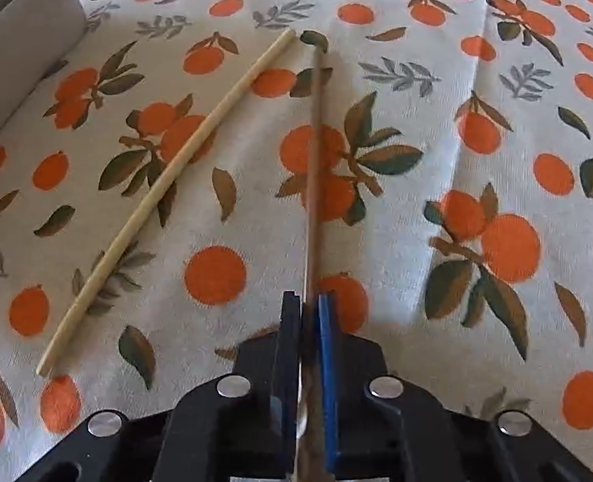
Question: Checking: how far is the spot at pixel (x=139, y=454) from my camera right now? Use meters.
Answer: It's roughly 0.071 meters from the lens.

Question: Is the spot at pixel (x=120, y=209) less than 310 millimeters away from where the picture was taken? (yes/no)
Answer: Yes.

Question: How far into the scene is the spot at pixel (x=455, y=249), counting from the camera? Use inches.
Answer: Close to 5.4 inches.

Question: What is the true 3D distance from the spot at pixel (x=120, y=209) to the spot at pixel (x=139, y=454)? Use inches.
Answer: It's about 4.2 inches.

